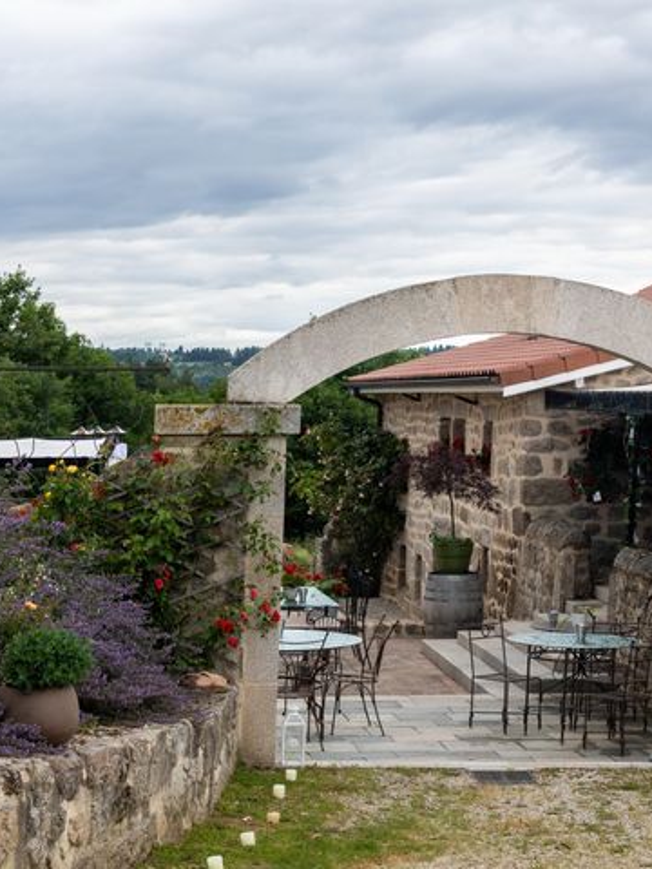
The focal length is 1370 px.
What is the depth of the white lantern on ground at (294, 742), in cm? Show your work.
Opposite edges: (293, 710), (293, 767)
True span: about 38.5 cm
Span in the image = 767 - 710 = 57 px
Depth = focal length * true span / span in the image = 1370 * 38.5 / 57 = 925.4 cm
